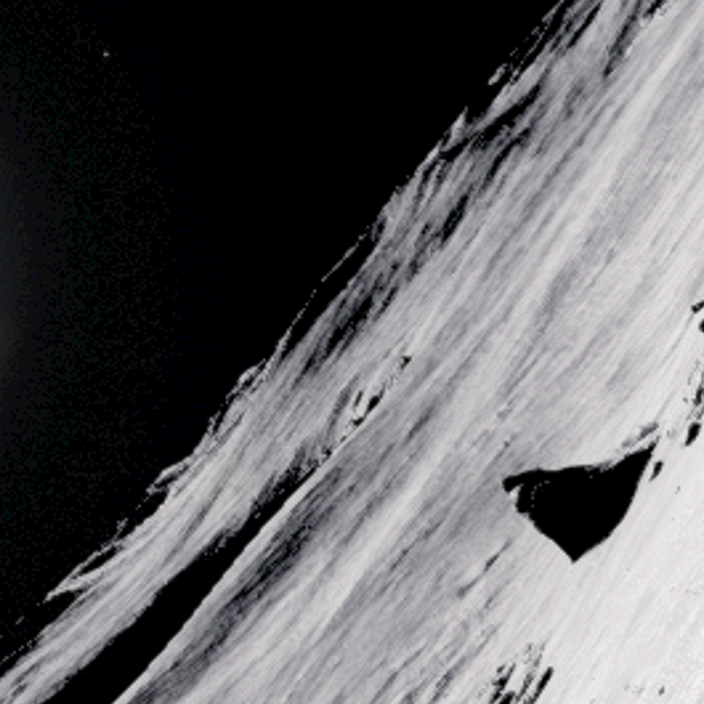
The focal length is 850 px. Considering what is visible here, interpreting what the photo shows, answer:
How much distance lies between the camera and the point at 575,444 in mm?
25685

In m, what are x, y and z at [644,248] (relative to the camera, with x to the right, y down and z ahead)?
(12.02, -3.82, 36.82)

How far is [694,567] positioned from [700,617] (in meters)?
1.30

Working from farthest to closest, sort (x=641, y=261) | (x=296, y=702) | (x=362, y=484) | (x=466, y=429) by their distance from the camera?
(x=362, y=484), (x=466, y=429), (x=641, y=261), (x=296, y=702)

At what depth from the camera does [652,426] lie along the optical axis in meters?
18.5

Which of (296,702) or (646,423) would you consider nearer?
(646,423)

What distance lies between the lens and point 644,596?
30.3 feet

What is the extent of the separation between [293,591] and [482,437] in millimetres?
23695

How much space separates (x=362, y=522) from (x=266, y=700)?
2056cm

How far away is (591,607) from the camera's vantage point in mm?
12598

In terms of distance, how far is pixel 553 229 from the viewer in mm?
77708

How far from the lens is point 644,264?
114 feet

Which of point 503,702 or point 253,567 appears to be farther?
point 253,567

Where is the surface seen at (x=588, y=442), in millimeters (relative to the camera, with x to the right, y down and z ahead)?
(6825, 2783, 24577)

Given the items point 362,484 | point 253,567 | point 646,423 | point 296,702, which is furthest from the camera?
point 253,567

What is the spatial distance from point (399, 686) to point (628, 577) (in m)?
13.9

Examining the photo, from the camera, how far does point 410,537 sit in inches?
1323

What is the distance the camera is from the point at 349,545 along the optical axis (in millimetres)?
51435

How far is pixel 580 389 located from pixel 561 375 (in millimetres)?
3511

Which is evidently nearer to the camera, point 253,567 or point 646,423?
point 646,423

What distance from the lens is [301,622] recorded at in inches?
1670

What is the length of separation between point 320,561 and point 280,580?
670 cm

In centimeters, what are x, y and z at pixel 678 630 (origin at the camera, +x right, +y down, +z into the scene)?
(275, 236, 679)
